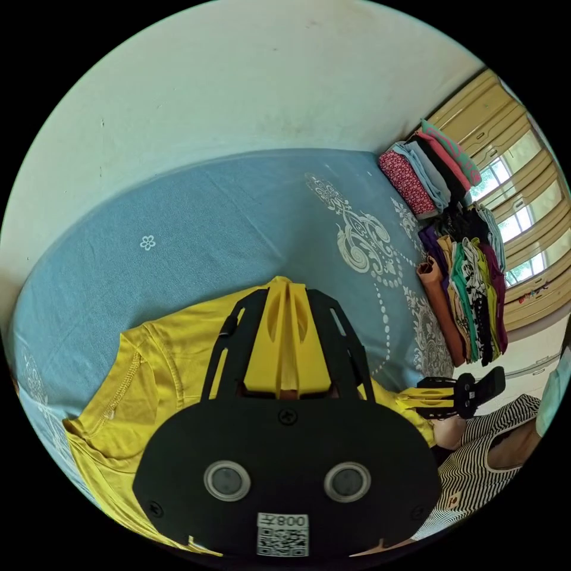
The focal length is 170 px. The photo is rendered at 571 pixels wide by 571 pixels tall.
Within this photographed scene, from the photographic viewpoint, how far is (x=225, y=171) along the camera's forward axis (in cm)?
32.5

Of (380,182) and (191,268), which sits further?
(380,182)

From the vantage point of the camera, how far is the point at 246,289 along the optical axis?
26.3 centimetres

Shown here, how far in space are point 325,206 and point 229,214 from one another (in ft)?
0.85

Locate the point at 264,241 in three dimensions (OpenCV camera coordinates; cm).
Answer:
(-4.2, -9.2, 30.7)

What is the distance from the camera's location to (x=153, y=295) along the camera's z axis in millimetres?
205

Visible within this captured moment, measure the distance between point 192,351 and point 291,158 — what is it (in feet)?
1.88

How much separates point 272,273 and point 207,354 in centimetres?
16.8

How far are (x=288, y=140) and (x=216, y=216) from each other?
447mm

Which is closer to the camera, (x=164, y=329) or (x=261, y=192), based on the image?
(x=164, y=329)

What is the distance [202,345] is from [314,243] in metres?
0.29

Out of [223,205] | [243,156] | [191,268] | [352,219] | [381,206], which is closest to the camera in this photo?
[191,268]

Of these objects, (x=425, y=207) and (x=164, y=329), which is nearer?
(x=164, y=329)

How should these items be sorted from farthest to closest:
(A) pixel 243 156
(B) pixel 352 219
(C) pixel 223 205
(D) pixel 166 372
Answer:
(B) pixel 352 219, (A) pixel 243 156, (C) pixel 223 205, (D) pixel 166 372

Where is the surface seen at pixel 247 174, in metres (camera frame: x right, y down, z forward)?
(-0.096, -0.280, 0.343)

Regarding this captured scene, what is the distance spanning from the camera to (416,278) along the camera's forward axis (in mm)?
524

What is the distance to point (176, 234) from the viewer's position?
9.58 inches

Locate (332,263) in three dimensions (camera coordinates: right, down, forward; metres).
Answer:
(0.100, -0.060, 0.361)

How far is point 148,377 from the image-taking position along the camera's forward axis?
0.561ft

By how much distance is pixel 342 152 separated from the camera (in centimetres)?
62.1

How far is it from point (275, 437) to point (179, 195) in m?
0.39

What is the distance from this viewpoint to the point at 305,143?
0.49 metres

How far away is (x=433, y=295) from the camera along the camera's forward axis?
19.09 inches
